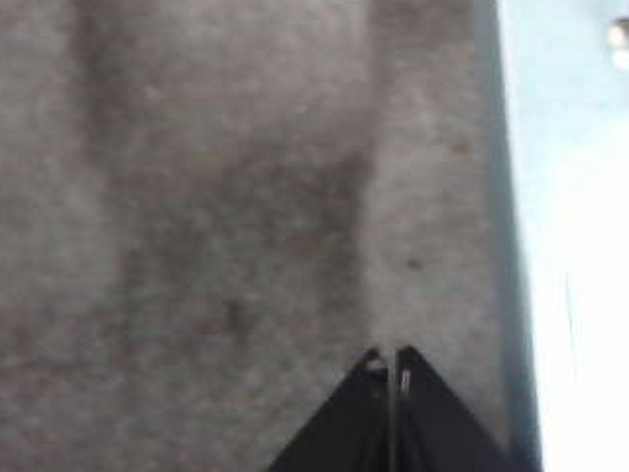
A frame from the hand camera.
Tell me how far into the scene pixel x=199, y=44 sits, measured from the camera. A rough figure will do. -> Estimated at 5 inches.
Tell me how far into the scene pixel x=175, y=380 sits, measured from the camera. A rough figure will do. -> Estimated at 5 inches.
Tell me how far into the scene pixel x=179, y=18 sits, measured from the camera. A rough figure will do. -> Estimated at 5 inches.
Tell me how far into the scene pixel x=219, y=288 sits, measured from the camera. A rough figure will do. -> Estimated at 5 inches.
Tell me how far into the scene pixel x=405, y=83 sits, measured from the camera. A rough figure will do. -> Estimated at 5 inches.
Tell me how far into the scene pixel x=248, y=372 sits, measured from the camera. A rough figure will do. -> Estimated at 5 inches.
